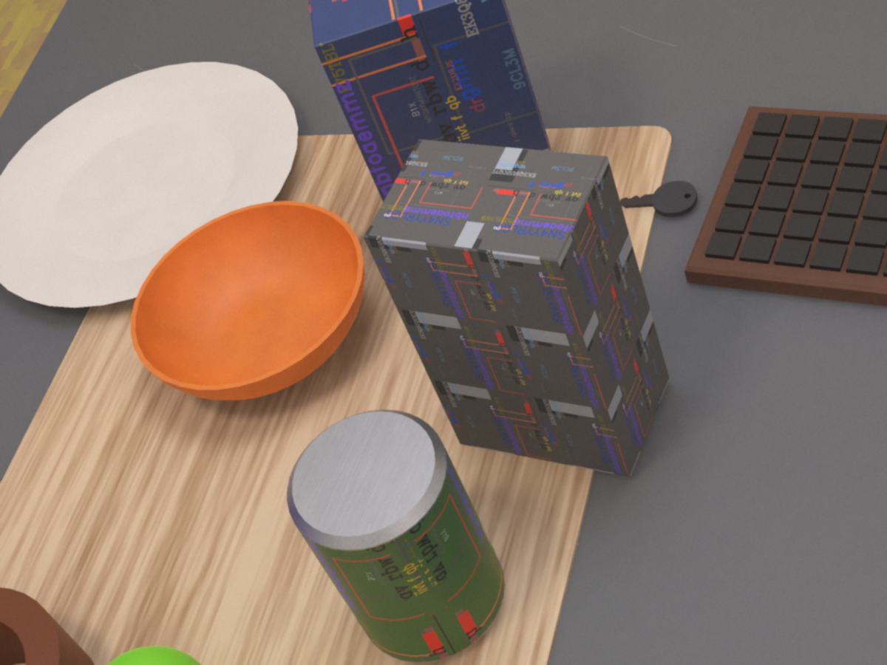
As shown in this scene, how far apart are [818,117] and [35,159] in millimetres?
532

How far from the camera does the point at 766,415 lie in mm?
759

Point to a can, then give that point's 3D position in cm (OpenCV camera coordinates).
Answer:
[397,534], at (-2.0, 8.6, 64.0)

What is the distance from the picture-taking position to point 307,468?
67.2 centimetres

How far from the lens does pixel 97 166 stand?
1.038m

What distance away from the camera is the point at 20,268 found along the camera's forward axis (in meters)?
0.977

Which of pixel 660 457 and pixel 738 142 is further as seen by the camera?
pixel 738 142

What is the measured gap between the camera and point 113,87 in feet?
3.527

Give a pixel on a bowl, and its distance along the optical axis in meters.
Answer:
[250,301], 0.908 meters

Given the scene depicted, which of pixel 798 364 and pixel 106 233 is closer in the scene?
pixel 798 364

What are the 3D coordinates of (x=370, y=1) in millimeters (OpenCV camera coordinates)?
(-38, -174, 793)

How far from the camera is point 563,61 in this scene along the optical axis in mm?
981

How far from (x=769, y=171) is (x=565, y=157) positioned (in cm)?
21.4

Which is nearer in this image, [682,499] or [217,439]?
[682,499]

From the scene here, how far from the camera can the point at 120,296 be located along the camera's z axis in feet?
3.046

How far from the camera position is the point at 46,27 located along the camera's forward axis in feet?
8.389

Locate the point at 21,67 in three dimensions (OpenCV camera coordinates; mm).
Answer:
(-698, -438, 2499)

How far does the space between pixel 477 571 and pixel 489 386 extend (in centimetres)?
9.5

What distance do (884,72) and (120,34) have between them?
0.573 meters
